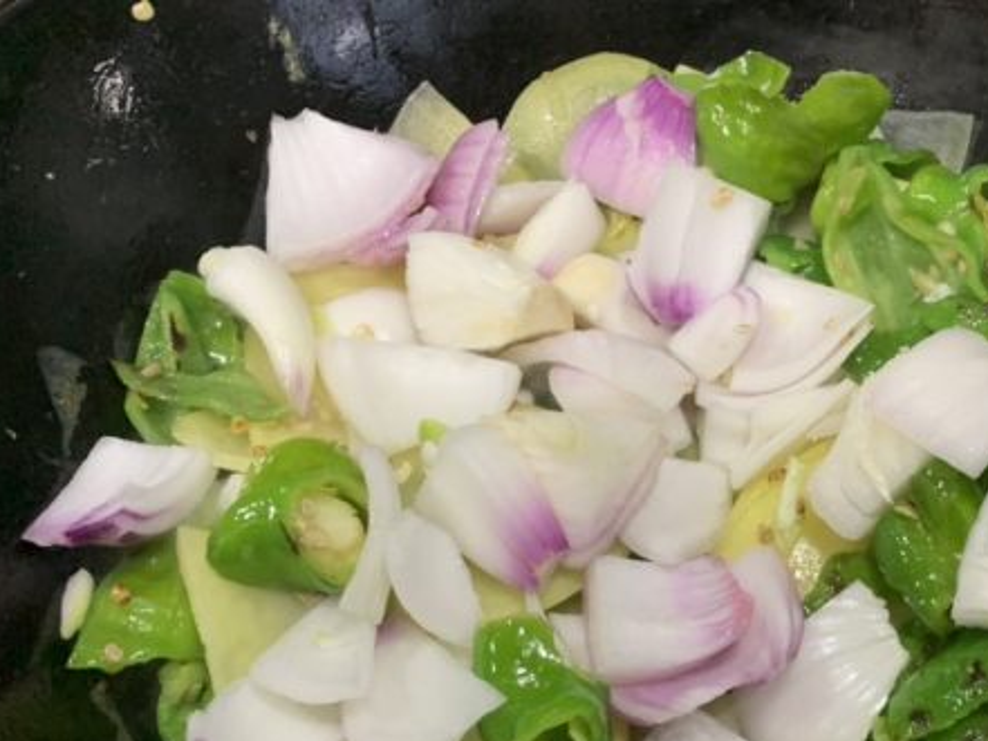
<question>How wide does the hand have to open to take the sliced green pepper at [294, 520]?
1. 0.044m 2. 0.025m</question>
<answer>2. 0.025m</answer>
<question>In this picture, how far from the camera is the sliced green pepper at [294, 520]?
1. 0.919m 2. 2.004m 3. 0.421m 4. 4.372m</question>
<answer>3. 0.421m</answer>
